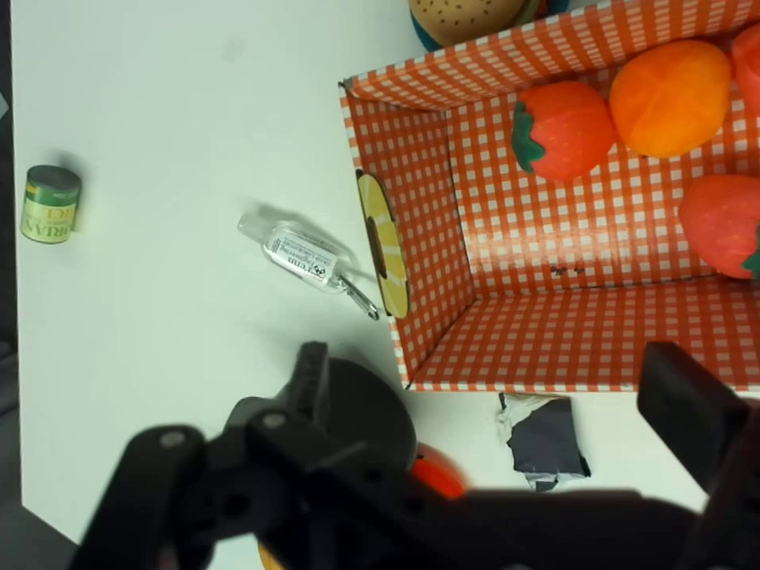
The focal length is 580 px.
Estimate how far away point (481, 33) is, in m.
0.314
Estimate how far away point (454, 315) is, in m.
0.386
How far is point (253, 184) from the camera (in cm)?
47.4
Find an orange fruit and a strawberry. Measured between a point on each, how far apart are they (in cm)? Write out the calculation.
Orange fruit: pixel (671, 98), depth ≈ 28.9 cm
Strawberry: pixel (740, 226), depth ≈ 28.8 cm
Offset in the image plane ≈ 7.2 cm
Depth offset = 28.9 - 28.8 = 0.1 cm
Total distance = sqrt(offset in the image plane^2 + depth offset^2) = sqrt(7.2^2 + 0.1^2) = 7.2 cm
